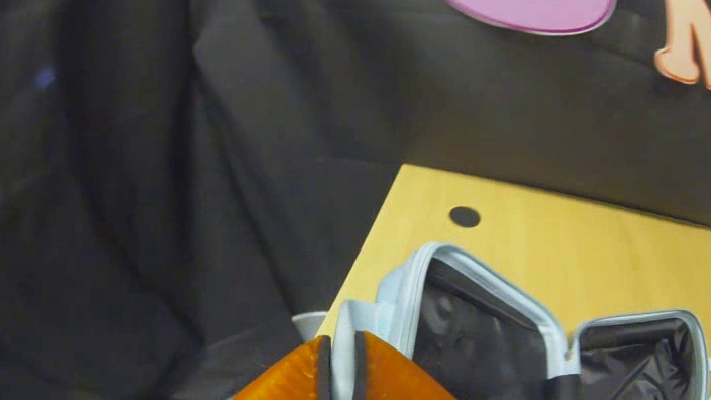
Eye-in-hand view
Can you see whether the spot at x=492, y=150 or the wooden table at x=611, y=260 is farther from the camera?
the spot at x=492, y=150
Can you see whether the spot at x=95, y=358 or the spot at x=163, y=336 is farther from the camera?
the spot at x=163, y=336
Can you see whether the spot at x=380, y=186 or the spot at x=528, y=155 is farther from the camera?
the spot at x=380, y=186
Can you see whether the spot at x=507, y=121 or the spot at x=328, y=100 is farther from the camera?
the spot at x=328, y=100
I want to know how far the wooden table at x=611, y=260 is from the spot at x=528, y=155.
9.7 in
For the log: distance between the spot at x=95, y=358 and the spot at x=328, y=100?
31.3 in
